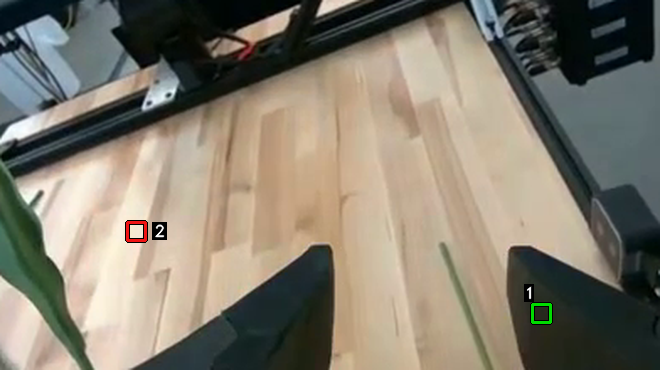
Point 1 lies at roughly 8.7 cm from the camera.
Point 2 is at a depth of 60.1 cm.
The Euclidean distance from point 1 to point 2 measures 56.8 cm.
